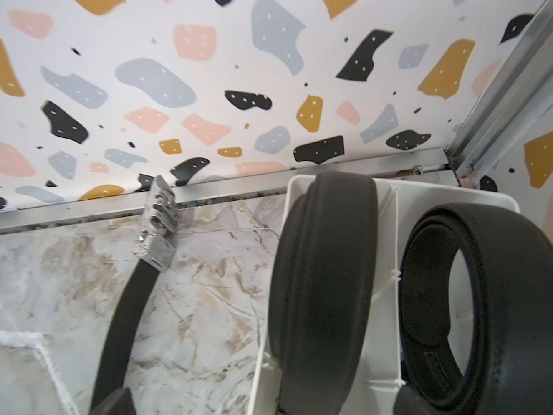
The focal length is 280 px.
- For the black strap at (115, 353) to come early in a sideways sweep across the picture, which side should the sweep start on, right or left?
= left
- Bucketing x into two bins where bin 0 is the right half, which does the silver buckle at (154, 249) fall in, column 0 or column 1?
= column 1
